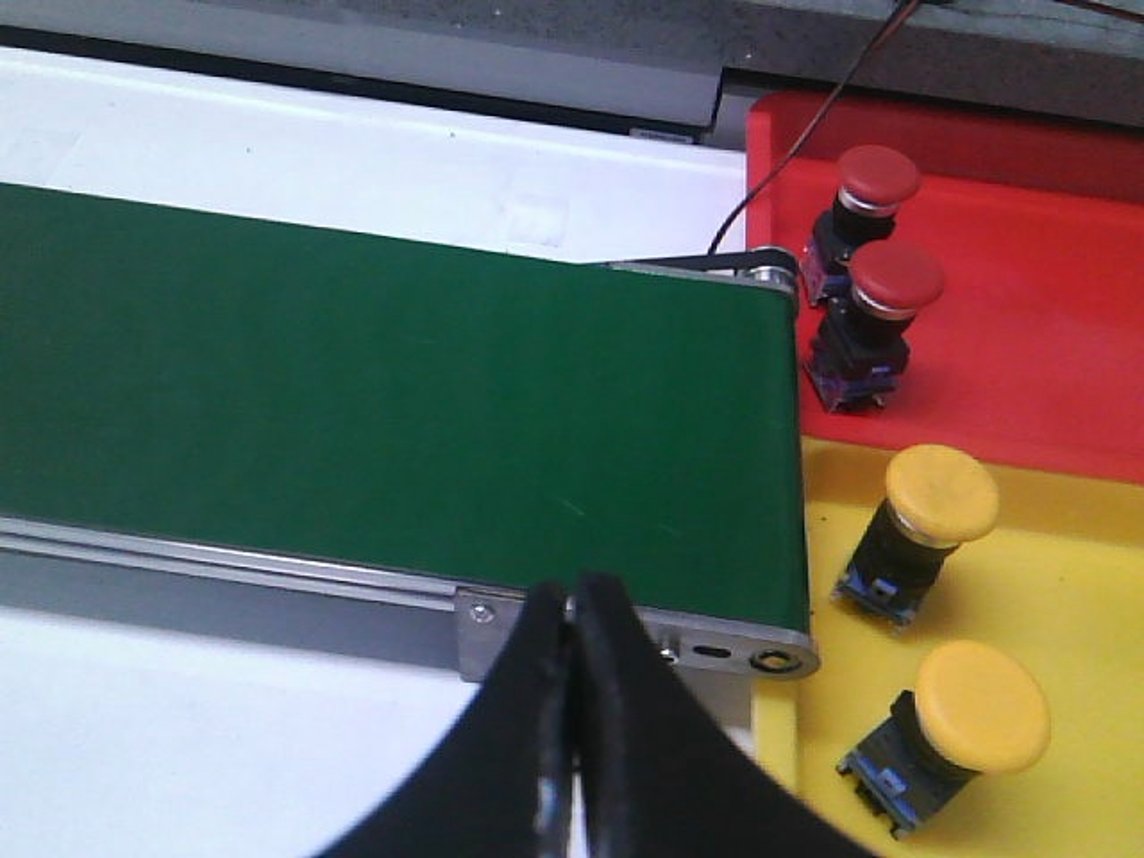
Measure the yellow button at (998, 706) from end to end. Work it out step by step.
Real size ≈ 3.7 cm
Endpoints: (916, 706), (1046, 706)
Apparent size = 1046 - 916 = 130 px
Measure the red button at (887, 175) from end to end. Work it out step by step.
Real size ≈ 3.5 cm
Endpoints: (841, 175), (919, 175)
Apparent size = 919 - 841 = 78 px
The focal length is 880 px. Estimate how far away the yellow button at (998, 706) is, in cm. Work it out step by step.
Depth = focal length × real size / apparent size = 880 × 3.7 / 130 = 25.0 cm
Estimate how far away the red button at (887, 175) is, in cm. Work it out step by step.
Depth = focal length × real size / apparent size = 880 × 3.5 / 78 = 39.5 cm
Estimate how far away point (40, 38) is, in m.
0.55
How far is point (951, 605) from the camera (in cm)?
35.4
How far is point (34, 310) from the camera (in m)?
0.33
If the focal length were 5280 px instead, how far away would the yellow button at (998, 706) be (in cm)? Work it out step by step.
Depth = focal length × real size / apparent size = 5280 × 3.7 / 130 = 150.3 cm
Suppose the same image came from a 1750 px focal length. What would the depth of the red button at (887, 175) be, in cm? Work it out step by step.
Depth = focal length × real size / apparent size = 1750 × 3.5 / 78 = 78.5 cm
